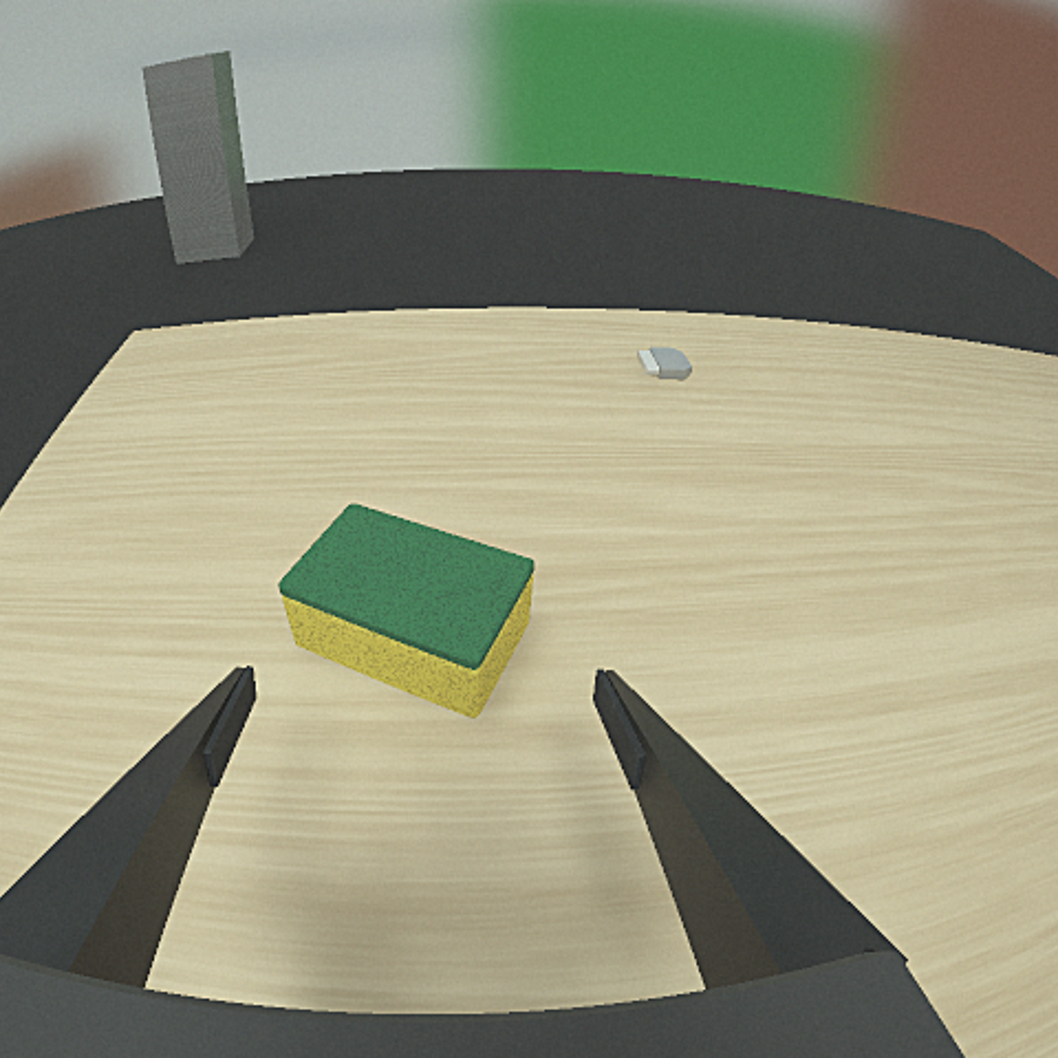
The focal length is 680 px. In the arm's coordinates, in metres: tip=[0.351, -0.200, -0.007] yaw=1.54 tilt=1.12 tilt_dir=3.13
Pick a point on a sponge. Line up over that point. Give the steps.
Sponge: at (411, 607)
Going straight down, the gripper lands at: (438, 827)
Error right in the image ≈ -0.008 m
Error up in the image ≈ 0.069 m
Image right, in the arm's axes = (cos(yaw), sin(yaw)) = (cos(1.54), sin(1.54)) = (0.031, 1.000)
Image up, in the arm's axes = (-sin(yaw), cos(yaw)) = (-1.000, 0.031)
Move = error right · image right + error up · image up = -0.008 · (0.031, 1.000) + 0.069 · (-1.000, 0.031) = (-0.069, -0.006) m
Target = tip + move = (0.351, -0.200) + (-0.069, -0.006) = (0.282, -0.206) m
Length of the move = √((-0.069)² + (-0.006)²) = 0.069 m
Lined up before moving (within 0.02 m)? 0.069 ≥ 0.02, so no
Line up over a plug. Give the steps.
Plug: at (664, 362)
Going straight down, the gripper lands at: (438, 827)
Error right in the image ≈ 0.158 m
Error up in the image ≈ 0.306 m
Image right, in the arm's axes = (cos(yaw), sin(yaw)) = (cos(1.54), sin(1.54)) = (0.031, 1.000)
Image up, in the arm's axes = (-sin(yaw), cos(yaw)) = (-1.000, 0.031)
Move = error right · image right + error up · image up = 0.158 · (0.031, 1.000) + 0.306 · (-1.000, 0.031) = (-0.301, 0.167) m
Target = tip + move = (0.351, -0.200) + (-0.301, 0.167) = (0.050, -0.033) m
Length of the move = √((-0.301)² + 0.167²) = 0.344 m
Lined up before moving (within 0.02 m)? 0.344 ≥ 0.02, so no
